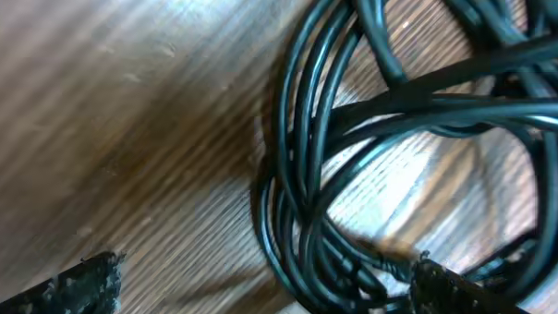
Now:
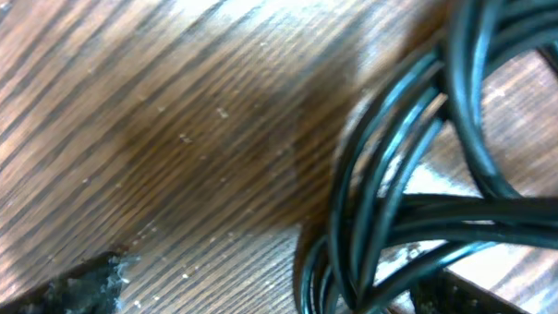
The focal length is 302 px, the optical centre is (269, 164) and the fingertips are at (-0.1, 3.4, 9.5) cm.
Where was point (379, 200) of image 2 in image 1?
[312, 119]
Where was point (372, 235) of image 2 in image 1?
[312, 150]
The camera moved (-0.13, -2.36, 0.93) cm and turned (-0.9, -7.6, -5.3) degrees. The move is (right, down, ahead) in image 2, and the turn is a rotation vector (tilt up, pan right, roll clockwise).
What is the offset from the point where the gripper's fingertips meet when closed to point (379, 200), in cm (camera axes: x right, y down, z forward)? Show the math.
Same point in image 1: (312, 119)
Lens distortion: small
Without the rotation = (312, 119) rotated by (0.9, 7.6, 5.3) degrees = (358, 119)
Parallax in y = 119 - 200 = -81 px
Pixels from centre = 119 - 164 = -45 px
Depth = (focal length * move down - pixels from centre * move ahead) / parallax = (302 * (-2.36) - (-45) * 0.93) / (-81) = (-712.72 - (-41.85)) / (-81) = -670.87 / (-81) = 8.3 cm
Right of the camera = (x - centre x) * depth / focal length = (379 - 269) * 8.3 / 302 = 3.0 cm
Down from the camera = (y - centre y) * depth / focal length = (200 - 164) * 8.3 / 302 = 1.0 cm
Offset = (right, down, depth) - fingertips = (3.0, 1.0, 8.3) - (-0.1, 3.4, 9.5) = (3.1, -2.4, -1.2) cm
Would the fingertips close on that exact spot? no
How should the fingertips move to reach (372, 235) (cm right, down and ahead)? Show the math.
Same point in image 1: (312, 150)
Lens distortion: small
Without the rotation = (312, 150) rotated by (0.9, 7.6, 5.3) degrees = (355, 151)
Parallax in y = 151 - 235 = -84 px
Pixels from centre = 151 - 164 = -13 px
Depth = (focal length * move down - pixels from centre * move ahead) / parallax = (302 * (-2.36) - (-13) * 0.93) / (-84) = (-712.72 - (-12.09)) / (-84) = -700.63 / (-84) = 8.3 cm
Right of the camera = (x - centre x) * depth / focal length = (372 - 269) * 8.3 / 302 = 2.8 cm
Down from the camera = (y - centre y) * depth / focal length = (235 - 164) * 8.3 / 302 = 2.0 cm
Offset = (right, down, depth) - fingertips = (2.8, 2.0, 8.3) - (-0.1, 3.4, 9.5) = (2.9, -1.4, -1.2) cm
Would the fingertips close on that exact spot? maybe
